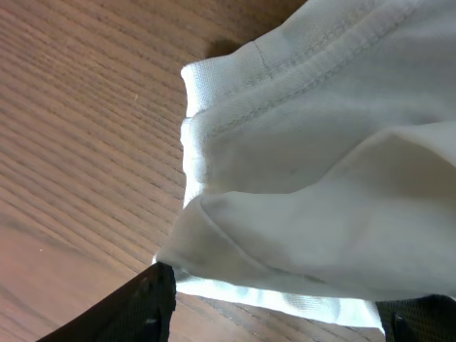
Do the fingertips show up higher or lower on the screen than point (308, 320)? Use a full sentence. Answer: The fingertips are higher in the shot.
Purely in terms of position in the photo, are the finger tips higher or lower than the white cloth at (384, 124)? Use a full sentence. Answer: The finger tips are lower in the photo.
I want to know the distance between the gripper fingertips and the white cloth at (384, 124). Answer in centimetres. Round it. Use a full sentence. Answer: From the end effector fingertips to the white cloth it is 6 cm.
